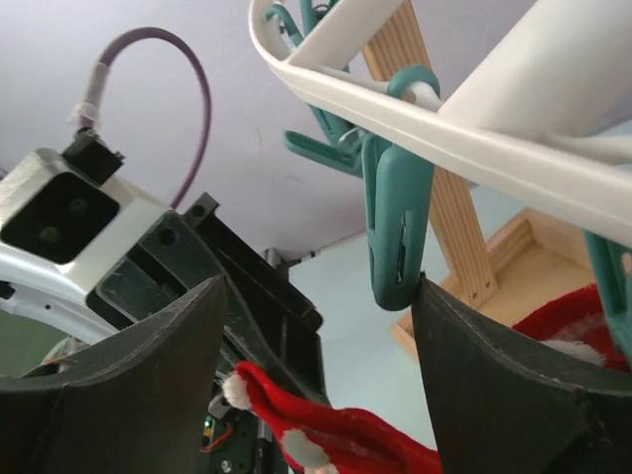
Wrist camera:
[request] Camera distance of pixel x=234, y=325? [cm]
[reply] Roughly 17.9 cm
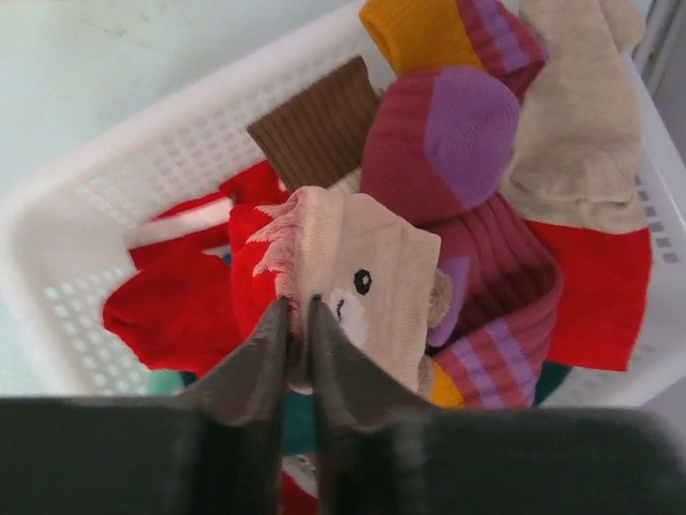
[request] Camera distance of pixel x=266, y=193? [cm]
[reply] Roughly 30.1 cm
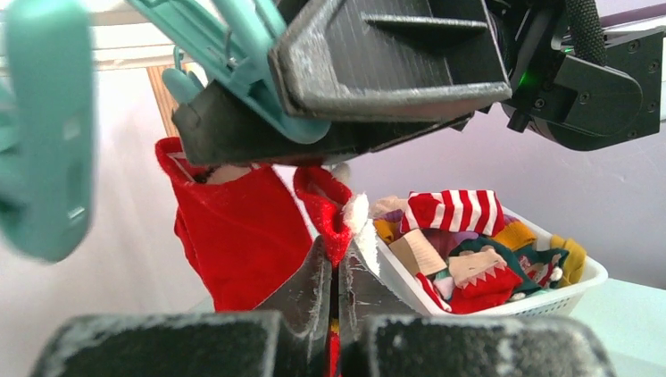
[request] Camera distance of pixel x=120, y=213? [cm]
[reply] Roughly 54.7 cm
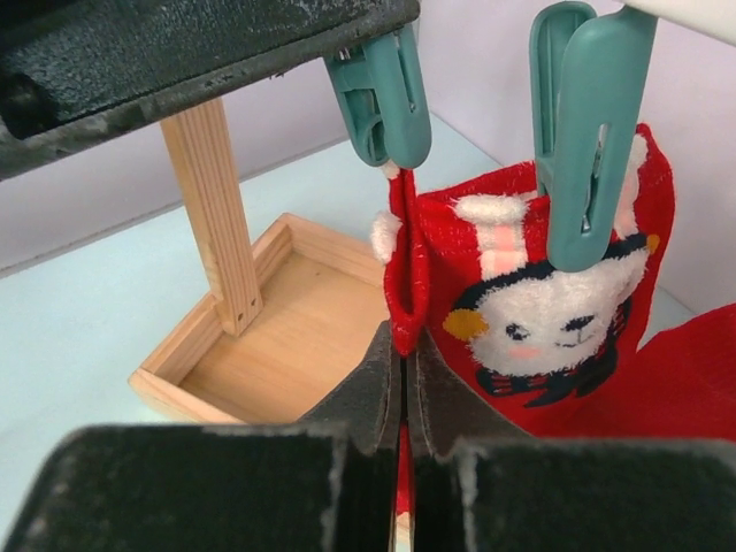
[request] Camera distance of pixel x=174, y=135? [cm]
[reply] Roughly 34.1 cm
